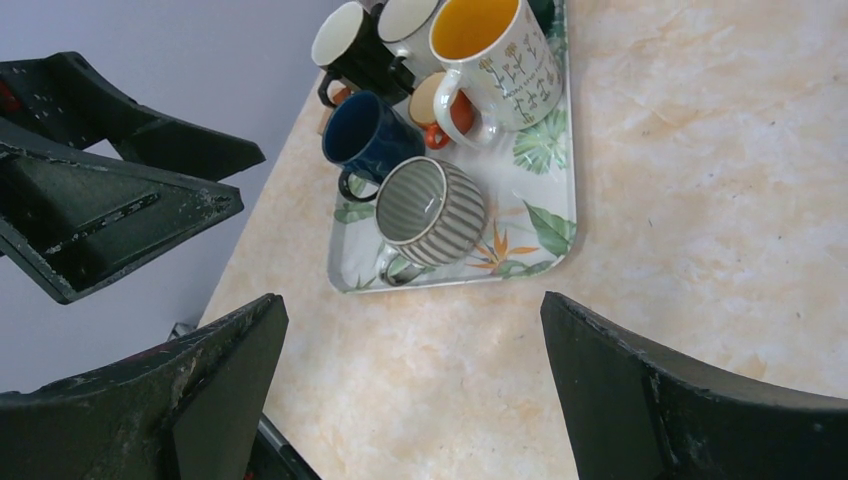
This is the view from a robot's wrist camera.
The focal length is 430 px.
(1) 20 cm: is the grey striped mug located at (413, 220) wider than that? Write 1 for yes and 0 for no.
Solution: 0
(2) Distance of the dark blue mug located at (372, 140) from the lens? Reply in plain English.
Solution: In camera coordinates, the dark blue mug located at (372, 140) has a depth of 44.0 cm.
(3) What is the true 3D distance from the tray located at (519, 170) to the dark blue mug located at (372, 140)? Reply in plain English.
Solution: Between the tray located at (519, 170) and the dark blue mug located at (372, 140), the distance is 15.1 cm.
